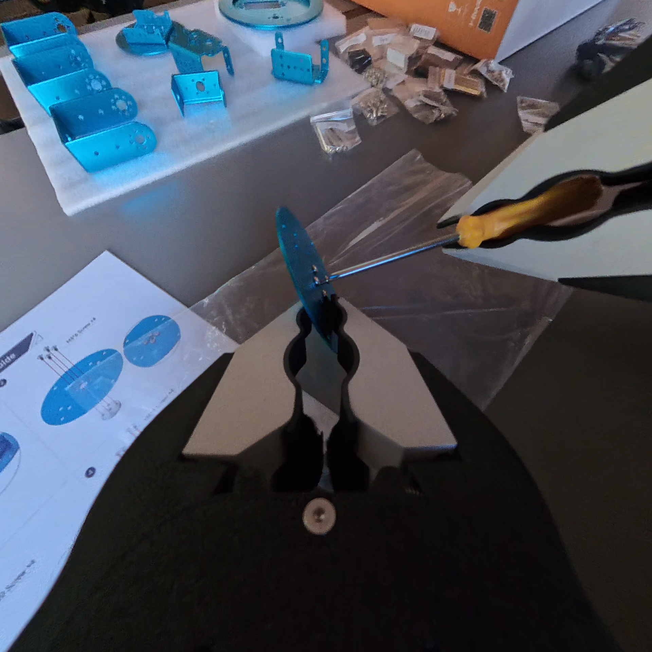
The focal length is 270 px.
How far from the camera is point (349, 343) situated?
0.342 ft

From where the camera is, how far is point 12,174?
0.787ft

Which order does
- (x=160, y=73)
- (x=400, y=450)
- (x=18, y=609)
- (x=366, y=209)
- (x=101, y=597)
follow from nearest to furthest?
(x=101, y=597) → (x=400, y=450) → (x=18, y=609) → (x=366, y=209) → (x=160, y=73)

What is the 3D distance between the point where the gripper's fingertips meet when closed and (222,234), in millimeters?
117

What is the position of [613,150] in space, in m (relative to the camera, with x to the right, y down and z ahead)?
(0.105, -0.064, 0.100)

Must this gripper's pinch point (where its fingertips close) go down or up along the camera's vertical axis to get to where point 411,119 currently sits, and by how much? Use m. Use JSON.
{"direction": "up", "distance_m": 0.190}

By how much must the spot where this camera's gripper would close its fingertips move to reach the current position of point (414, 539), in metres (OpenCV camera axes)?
(0.015, 0.051, -0.106)

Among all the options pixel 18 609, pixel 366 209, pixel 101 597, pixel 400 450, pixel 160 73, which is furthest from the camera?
pixel 160 73

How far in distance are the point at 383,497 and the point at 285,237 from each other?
0.099 m

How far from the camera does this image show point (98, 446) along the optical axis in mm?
154

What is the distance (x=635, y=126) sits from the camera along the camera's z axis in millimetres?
94

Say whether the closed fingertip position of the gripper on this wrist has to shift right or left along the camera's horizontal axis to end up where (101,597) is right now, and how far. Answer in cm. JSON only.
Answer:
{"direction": "left", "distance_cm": 3.3}

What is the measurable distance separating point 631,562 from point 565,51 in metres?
0.490

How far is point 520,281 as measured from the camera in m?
0.197

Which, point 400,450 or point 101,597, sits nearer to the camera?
point 101,597

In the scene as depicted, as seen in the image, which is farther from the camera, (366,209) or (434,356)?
(366,209)

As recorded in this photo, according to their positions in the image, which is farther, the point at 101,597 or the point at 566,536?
the point at 566,536

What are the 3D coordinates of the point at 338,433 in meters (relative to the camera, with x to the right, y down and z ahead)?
(0.007, 0.062, 0.156)

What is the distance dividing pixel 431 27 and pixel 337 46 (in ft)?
0.375

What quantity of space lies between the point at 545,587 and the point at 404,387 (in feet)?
0.152

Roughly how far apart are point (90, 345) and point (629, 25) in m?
0.561

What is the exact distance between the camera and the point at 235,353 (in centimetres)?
9.5

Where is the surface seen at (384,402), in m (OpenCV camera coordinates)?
(0.016, 0.022, 0.077)

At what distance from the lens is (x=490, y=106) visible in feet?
0.910

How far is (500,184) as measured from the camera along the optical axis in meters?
0.131

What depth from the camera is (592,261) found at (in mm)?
116

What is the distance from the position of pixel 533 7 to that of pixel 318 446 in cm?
46.6
